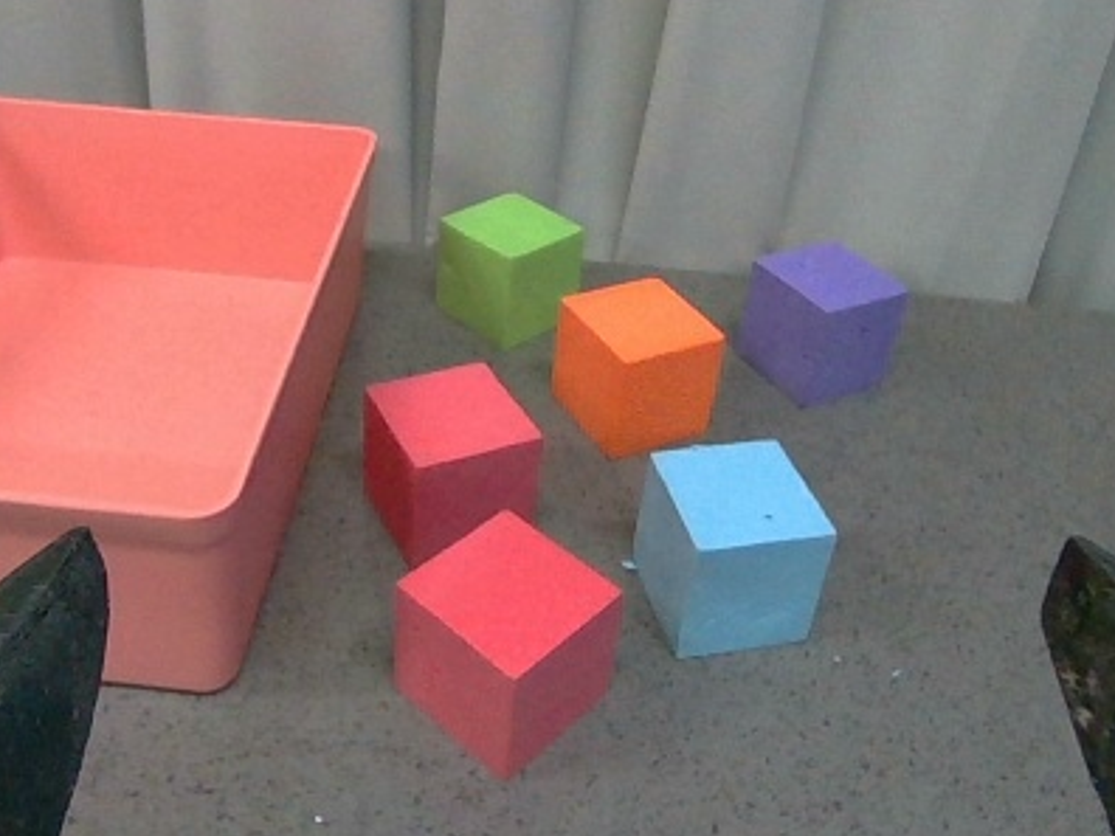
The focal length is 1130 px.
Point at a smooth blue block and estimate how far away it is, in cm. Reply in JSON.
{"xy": [730, 536], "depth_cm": 43.0}
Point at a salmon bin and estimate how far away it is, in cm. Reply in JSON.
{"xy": [66, 316], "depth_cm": 63.9}
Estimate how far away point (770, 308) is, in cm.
61.5
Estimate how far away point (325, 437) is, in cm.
56.4
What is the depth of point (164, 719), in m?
0.42
